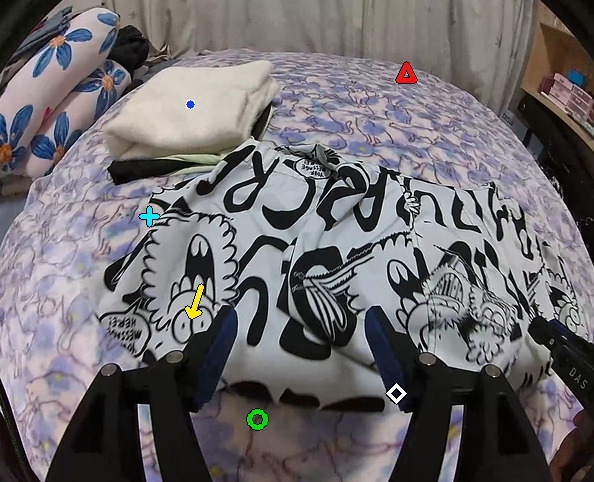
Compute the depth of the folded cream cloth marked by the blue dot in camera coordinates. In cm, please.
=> roughly 32.8 centimetres
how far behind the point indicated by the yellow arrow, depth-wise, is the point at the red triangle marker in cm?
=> roughly 60.7 centimetres
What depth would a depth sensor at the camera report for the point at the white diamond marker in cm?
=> roughly 6.7 centimetres
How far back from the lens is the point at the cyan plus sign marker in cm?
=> roughly 26.4 centimetres
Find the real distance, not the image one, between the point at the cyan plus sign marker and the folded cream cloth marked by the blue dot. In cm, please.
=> roughly 20.7 centimetres
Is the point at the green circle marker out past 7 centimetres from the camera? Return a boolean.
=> true
